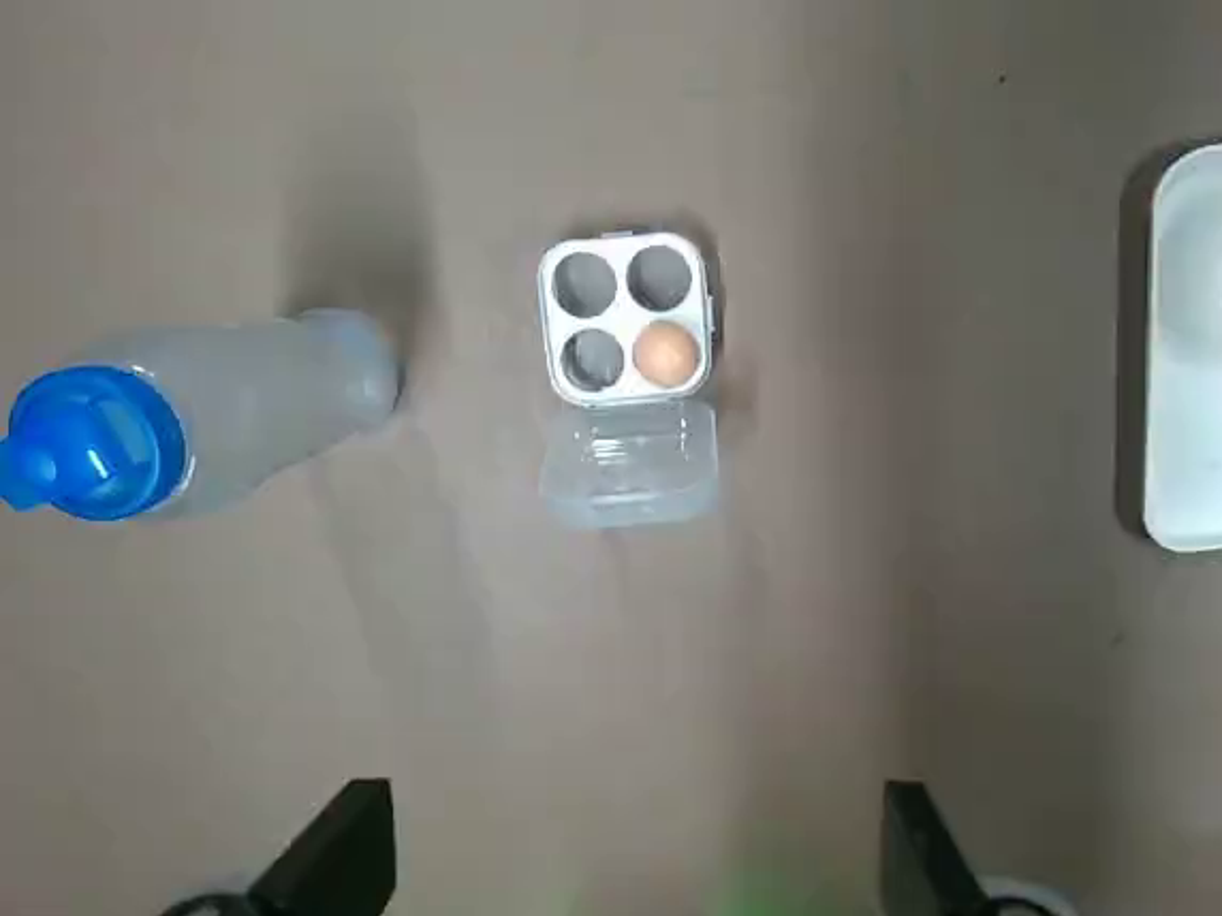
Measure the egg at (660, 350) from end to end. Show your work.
True size ≈ 4.1 cm
Opposite edges: (637, 339), (696, 369)
Size in pixels = √((696 - 637)² + (369 - 339)²) = 66 px
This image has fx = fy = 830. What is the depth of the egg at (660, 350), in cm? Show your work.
Depth = focal length · true size / size in pixels = 830 · 4.1 / 66 = 51.6 cm
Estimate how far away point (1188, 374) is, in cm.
55.6
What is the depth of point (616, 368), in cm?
54.2
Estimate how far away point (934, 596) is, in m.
0.606
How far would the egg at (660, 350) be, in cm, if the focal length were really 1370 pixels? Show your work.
Depth = focal length · true size / size in pixels = 1370 · 4.1 / 66 = 85.1 cm
